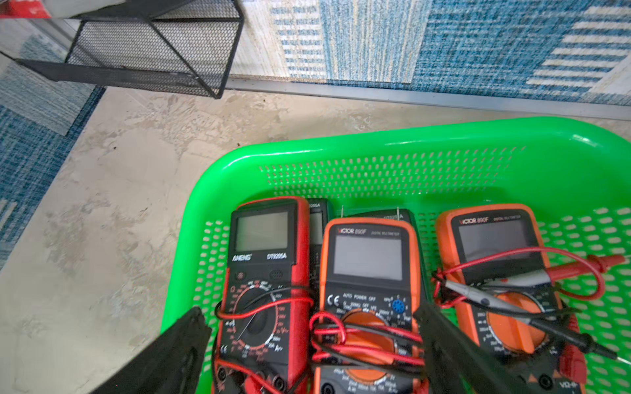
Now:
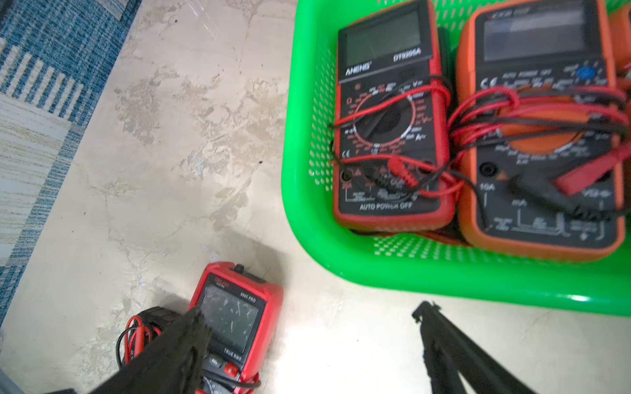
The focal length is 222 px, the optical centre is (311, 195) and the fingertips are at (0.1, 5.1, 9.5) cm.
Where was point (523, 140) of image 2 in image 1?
[352, 368]
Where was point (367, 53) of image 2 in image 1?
[251, 243]
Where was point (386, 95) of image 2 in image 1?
[258, 296]
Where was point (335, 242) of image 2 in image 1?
out of view
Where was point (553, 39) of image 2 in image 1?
[379, 264]
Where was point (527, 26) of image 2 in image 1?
[363, 247]
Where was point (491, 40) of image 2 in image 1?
[339, 254]
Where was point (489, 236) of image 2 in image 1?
out of view
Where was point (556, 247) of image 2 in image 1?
out of view
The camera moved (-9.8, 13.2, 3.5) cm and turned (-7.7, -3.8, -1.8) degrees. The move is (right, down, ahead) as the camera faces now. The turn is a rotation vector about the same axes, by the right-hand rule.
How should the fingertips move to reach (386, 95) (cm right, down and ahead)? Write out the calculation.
Match in image 1: (258, 296)
Lens distortion: small, but non-square pixels can throw off triangulation
Depth by eye ≈ 18.0 cm
Right of the camera ≈ 6.1 cm
Down from the camera ≈ -7.6 cm
From the fingertips = (right, down, depth) - fingertips = (6.1, -7.6, 18.0) - (0.1, 5.1, 9.5) = (6.0, -12.7, 8.5) cm
If I closed now, would that point be between the fingertips? no
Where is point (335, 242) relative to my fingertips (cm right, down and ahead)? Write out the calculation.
Match in image 1: out of view, so can't triangulate
Depth by eye ≈ 14.9 cm
Right of the camera ≈ 1.6 cm
Down from the camera ≈ 2.9 cm
From the fingertips = (right, down, depth) - fingertips = (1.6, 2.9, 14.9) - (0.1, 5.1, 9.5) = (1.5, -2.2, 5.4) cm
If I closed now, would that point be between the fingertips? no
